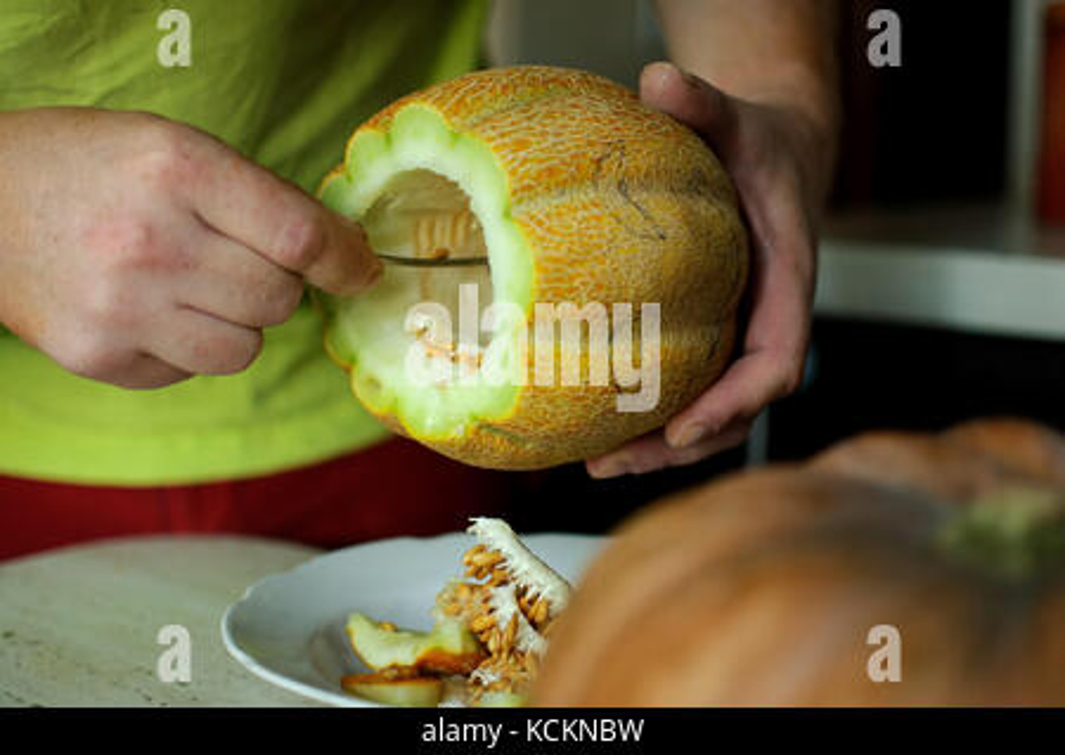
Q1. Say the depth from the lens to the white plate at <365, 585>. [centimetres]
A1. 84.9

